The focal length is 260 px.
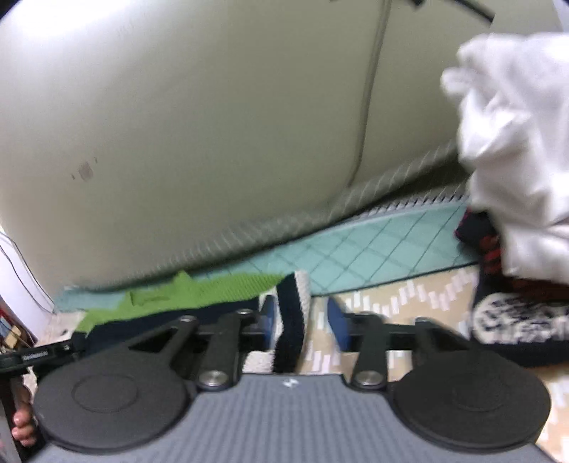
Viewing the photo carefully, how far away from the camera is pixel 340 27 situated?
0.480ft

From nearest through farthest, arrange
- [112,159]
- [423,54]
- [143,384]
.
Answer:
[143,384]
[423,54]
[112,159]

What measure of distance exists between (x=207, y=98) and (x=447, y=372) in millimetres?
230

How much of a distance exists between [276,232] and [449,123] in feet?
0.62

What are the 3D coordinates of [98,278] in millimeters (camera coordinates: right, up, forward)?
(-305, -61, 323)

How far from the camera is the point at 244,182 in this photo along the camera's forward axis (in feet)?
0.74

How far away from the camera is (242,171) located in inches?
8.64

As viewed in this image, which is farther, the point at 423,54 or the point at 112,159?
the point at 112,159

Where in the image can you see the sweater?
[171, 296]

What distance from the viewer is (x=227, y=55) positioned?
165 mm

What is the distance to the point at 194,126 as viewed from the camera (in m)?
0.20

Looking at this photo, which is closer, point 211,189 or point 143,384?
point 143,384

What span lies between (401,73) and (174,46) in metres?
0.19

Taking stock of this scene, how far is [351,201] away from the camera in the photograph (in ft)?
0.74

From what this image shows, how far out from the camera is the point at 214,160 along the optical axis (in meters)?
0.22

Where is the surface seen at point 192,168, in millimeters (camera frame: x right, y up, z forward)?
(-92, 64, 222)

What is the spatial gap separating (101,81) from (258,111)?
173 mm

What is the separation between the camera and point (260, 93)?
0.18 m
